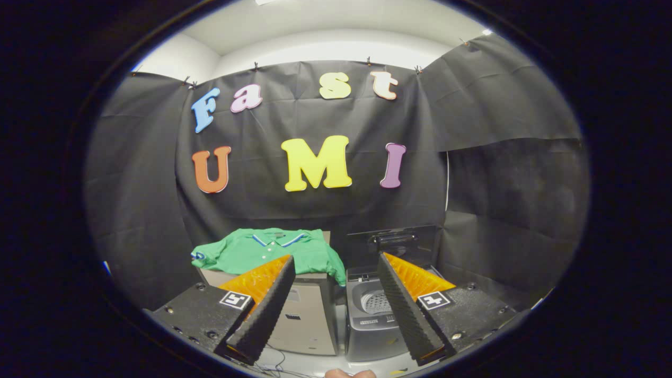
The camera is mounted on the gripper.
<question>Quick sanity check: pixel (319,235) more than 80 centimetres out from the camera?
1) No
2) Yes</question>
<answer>1) No</answer>
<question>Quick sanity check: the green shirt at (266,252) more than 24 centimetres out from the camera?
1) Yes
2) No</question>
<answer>1) Yes</answer>
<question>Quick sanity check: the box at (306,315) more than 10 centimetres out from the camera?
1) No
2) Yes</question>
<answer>2) Yes</answer>
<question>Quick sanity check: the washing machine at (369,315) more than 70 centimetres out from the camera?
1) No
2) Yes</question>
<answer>1) No</answer>
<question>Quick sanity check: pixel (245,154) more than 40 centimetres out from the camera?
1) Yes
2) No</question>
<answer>1) Yes</answer>
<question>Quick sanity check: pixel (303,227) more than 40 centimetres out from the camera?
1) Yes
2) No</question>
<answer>1) Yes</answer>
